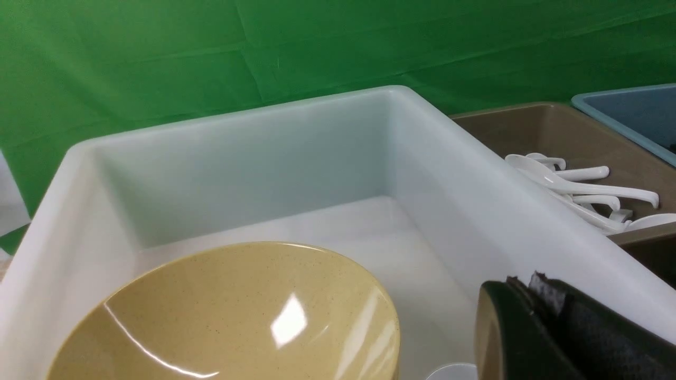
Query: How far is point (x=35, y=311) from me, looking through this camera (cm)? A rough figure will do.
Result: ~33 centimetres
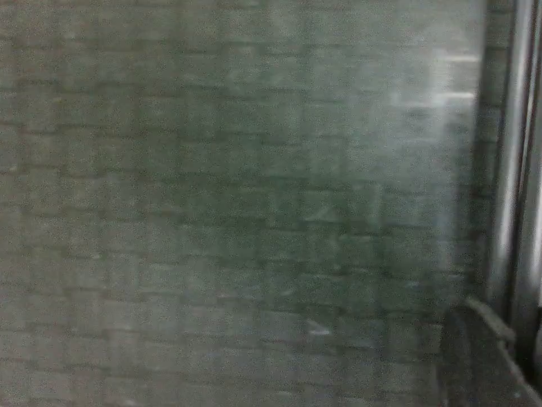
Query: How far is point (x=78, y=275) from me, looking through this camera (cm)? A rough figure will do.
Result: ~15 centimetres
